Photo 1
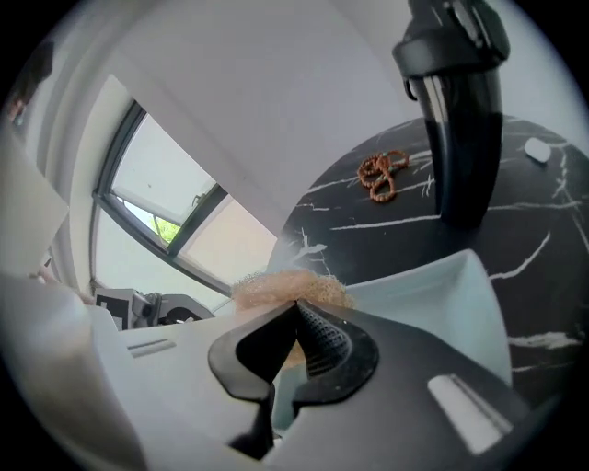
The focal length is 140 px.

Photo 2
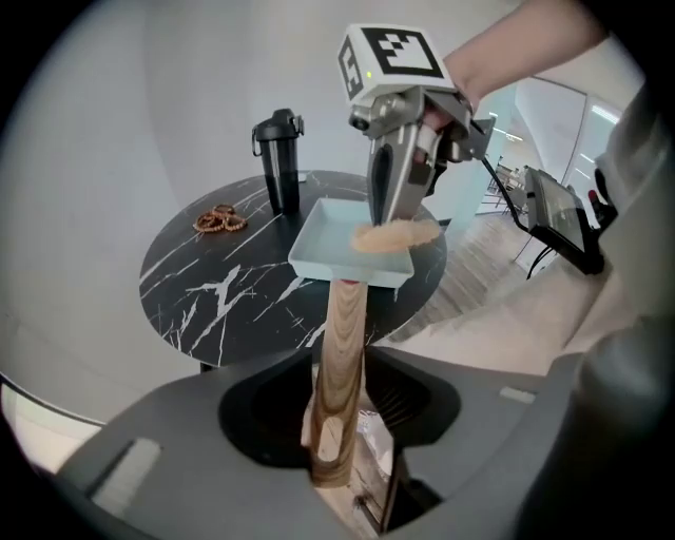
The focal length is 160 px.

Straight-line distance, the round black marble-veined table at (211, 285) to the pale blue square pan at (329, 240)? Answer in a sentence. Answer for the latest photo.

From the round black marble-veined table at (211, 285) to the pale blue square pan at (329, 240) it is 20.5 centimetres.

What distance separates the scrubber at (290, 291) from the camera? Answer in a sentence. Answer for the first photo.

The z-distance from the camera to the scrubber at (290, 291) is 11.4 centimetres.

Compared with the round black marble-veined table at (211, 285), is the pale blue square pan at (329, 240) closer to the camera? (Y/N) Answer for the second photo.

N

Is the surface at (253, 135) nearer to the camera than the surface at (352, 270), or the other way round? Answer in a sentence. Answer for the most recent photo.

In the comparison between the surface at (352, 270) and the surface at (253, 135), the closer to the camera is the surface at (352, 270).

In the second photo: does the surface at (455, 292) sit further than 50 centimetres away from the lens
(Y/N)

Y

